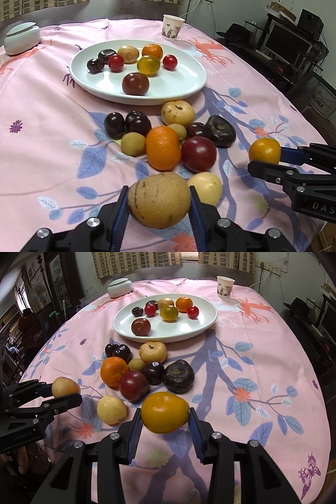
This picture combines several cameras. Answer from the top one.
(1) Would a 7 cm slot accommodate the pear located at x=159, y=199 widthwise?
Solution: yes
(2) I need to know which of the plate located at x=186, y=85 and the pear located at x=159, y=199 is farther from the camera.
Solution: That would be the plate.
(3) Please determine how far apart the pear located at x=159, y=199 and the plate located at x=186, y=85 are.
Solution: 26.1 cm
